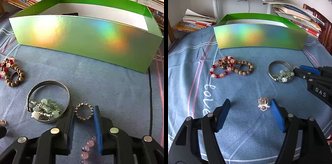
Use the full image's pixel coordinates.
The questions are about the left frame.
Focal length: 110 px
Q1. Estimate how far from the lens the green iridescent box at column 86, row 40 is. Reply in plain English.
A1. From where the picture was taken, the green iridescent box at column 86, row 40 is about 15.4 cm away.

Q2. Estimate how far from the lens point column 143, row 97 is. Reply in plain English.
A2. From where the picture was taken, point column 143, row 97 is about 13.8 cm away.

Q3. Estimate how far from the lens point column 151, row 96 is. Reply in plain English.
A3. From where the picture was taken, point column 151, row 96 is about 13.7 cm away.

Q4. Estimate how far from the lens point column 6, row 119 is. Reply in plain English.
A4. From where the picture was taken, point column 6, row 119 is about 12.2 cm away.

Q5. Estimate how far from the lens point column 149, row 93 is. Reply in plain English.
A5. From where the picture was taken, point column 149, row 93 is about 14.1 cm away.

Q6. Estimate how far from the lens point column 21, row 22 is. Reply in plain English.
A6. From where the picture was taken, point column 21, row 22 is about 16.4 cm away.

